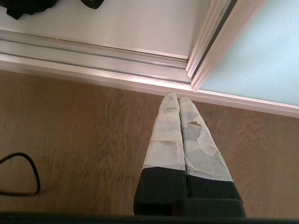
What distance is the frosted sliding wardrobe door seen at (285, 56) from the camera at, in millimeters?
304 millimeters

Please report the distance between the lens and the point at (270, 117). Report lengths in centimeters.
65.8 centimeters

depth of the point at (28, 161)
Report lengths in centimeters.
62.6 centimeters

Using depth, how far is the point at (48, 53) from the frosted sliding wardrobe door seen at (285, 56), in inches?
23.8 inches

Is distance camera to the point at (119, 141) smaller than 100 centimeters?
yes

